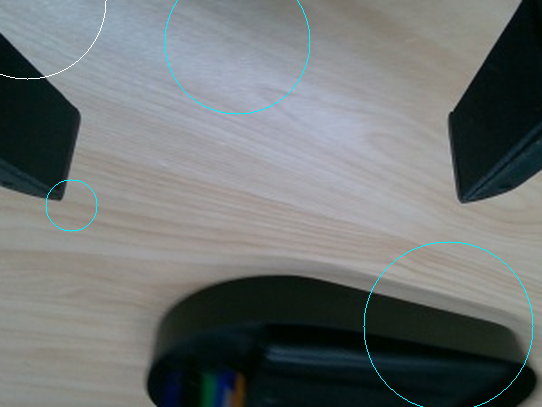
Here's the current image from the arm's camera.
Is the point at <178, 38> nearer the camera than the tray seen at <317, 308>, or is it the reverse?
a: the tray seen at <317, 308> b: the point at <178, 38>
b
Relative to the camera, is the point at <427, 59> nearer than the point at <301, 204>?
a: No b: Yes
b
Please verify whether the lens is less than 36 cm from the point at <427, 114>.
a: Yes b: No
a
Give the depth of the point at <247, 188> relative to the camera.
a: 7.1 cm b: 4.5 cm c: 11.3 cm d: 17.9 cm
d
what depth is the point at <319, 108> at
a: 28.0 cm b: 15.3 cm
b
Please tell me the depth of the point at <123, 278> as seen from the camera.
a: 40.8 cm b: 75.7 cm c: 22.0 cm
c
